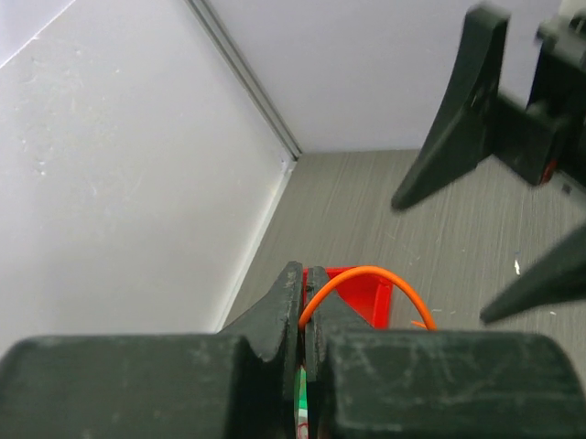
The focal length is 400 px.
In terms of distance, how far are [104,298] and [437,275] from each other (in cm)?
57.7

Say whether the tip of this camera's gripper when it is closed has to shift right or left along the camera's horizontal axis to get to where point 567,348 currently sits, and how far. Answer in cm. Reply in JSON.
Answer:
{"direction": "right", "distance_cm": 39.0}

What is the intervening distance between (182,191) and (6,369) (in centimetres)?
79.6

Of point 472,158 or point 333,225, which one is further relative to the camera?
point 333,225

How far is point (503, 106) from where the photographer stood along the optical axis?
0.222 meters

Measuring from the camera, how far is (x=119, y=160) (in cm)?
68.8

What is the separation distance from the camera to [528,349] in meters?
0.033

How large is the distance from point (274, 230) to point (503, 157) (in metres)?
0.743

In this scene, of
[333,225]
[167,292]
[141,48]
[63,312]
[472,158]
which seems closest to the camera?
[472,158]

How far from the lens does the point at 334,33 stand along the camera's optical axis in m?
0.763

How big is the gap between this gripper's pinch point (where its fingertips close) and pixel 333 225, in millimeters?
740

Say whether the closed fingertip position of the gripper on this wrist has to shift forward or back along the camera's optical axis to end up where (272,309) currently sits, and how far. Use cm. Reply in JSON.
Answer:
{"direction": "back", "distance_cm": 5.3}

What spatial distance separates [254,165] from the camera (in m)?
0.979

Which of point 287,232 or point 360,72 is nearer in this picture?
point 360,72

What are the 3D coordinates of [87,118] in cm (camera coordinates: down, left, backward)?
(-16.1, 32.7, -64.1)

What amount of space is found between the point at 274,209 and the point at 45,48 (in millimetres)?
571

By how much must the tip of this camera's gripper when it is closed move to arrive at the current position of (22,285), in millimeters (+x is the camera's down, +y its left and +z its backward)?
(76, 387, -422)

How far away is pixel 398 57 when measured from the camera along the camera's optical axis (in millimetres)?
754

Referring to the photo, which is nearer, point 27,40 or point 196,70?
point 27,40

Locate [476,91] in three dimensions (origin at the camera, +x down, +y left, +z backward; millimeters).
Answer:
(-68, -98, -207)

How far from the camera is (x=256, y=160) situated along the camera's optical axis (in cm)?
98.8

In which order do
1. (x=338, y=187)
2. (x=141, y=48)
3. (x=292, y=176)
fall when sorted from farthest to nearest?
(x=292, y=176), (x=338, y=187), (x=141, y=48)

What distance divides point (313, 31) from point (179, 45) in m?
0.265

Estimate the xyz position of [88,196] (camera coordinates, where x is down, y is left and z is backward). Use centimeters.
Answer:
(-3.8, 32.9, -64.7)

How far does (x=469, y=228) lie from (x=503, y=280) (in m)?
0.120

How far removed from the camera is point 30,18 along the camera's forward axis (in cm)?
57.0

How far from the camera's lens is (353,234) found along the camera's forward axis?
84.5 cm
